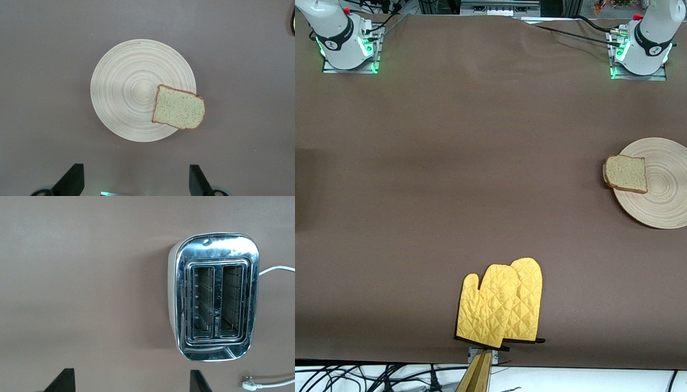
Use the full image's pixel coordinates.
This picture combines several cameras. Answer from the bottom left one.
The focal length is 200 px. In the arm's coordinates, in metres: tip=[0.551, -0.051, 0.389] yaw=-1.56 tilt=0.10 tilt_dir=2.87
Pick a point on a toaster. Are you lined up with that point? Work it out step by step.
Toaster: at (216, 297)
Going straight down, the gripper lands at: (145, 294)
Gap right in the image ≈ 0.136 m
Gap up in the image ≈ 0.026 m
Image right, in the arm's axes = (cos(yaw), sin(yaw)) = (cos(-1.56), sin(-1.56)) = (0.011, -1.000)
Image up, in the arm's axes = (-sin(yaw), cos(yaw)) = (1.000, 0.011)
Move = gap right * image right + gap up * image up = 0.136 * (0.011, -1.000) + 0.026 * (1.000, 0.011) = (0.027, -0.136) m
New position = tip + move = (0.551, -0.051) + (0.027, -0.136) = (0.578, -0.187) m
Distance to move = sqrt(0.027^2 + (-0.136)^2) = 0.139 m
Lined up (within 0.02 m)? 0.139 >= 0.02, so no
